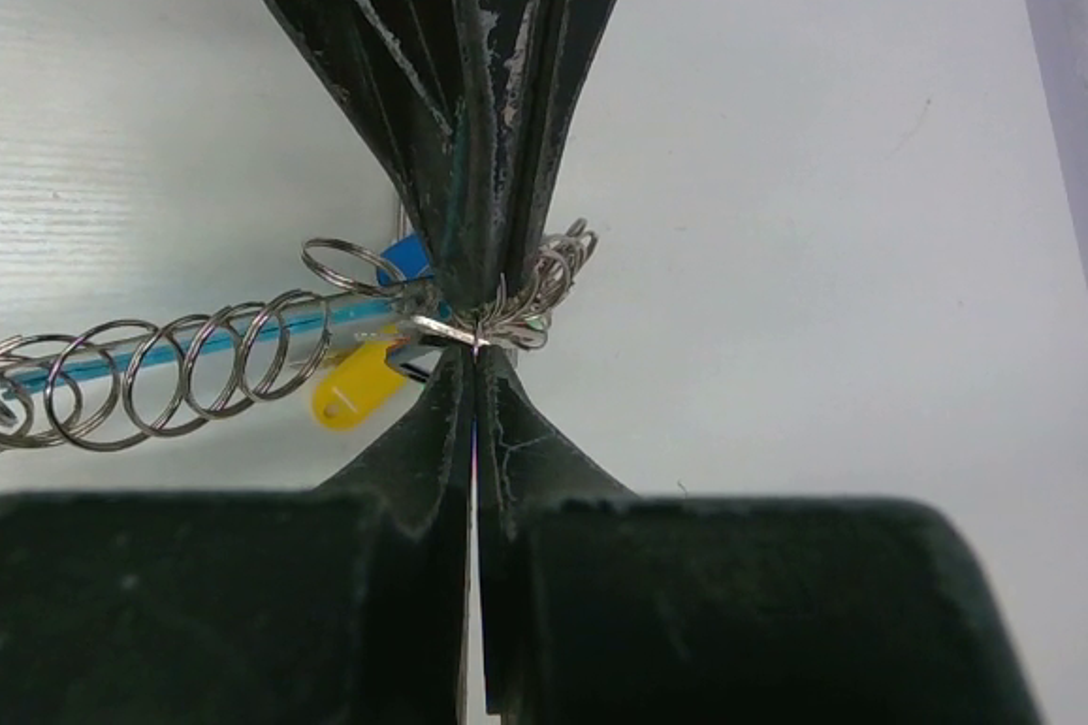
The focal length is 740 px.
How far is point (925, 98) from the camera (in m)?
0.465
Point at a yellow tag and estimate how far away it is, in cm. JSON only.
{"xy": [362, 385], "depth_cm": 25.1}
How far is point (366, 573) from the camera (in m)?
0.032
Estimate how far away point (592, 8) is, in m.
0.113
